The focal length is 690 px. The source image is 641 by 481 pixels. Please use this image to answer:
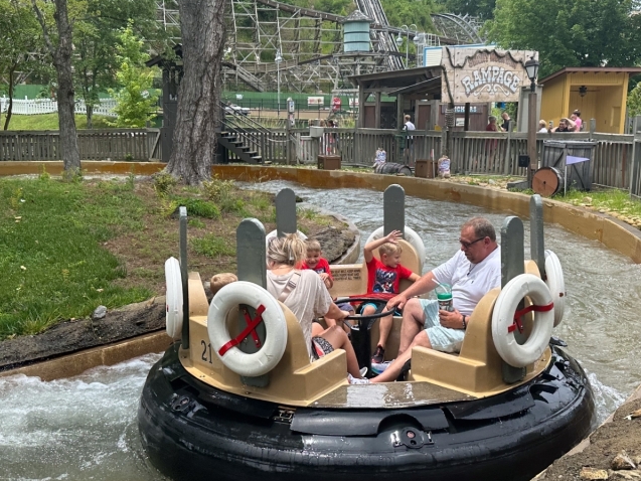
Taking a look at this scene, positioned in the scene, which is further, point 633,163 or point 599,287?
point 633,163

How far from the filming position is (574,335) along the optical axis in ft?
21.4

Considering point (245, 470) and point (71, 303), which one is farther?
point (71, 303)

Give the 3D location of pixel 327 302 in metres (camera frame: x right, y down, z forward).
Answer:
(0.04, 0.35, 3.89)

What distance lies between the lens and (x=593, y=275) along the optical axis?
856 centimetres

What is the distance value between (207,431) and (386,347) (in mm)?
1499

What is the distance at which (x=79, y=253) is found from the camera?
7387 millimetres

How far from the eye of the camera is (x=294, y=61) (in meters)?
51.3

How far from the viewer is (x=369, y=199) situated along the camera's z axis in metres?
15.3

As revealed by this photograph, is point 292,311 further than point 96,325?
No

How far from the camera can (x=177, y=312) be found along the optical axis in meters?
4.01

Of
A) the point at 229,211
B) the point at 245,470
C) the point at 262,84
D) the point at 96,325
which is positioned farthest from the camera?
the point at 262,84

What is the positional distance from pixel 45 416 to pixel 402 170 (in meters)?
13.4

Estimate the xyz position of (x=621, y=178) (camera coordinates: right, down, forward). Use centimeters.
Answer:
(550, -113, 1263)

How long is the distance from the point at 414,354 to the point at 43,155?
60.1ft

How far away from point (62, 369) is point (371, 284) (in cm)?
248

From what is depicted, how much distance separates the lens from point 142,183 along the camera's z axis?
12101mm

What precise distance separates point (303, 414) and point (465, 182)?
1242cm

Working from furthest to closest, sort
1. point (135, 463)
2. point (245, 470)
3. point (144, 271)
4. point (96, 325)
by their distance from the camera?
point (144, 271)
point (96, 325)
point (135, 463)
point (245, 470)

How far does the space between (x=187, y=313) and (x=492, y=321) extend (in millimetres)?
1809

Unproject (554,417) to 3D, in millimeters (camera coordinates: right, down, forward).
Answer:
(1217, 918, 3577)

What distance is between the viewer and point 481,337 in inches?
139

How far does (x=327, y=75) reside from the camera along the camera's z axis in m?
53.3
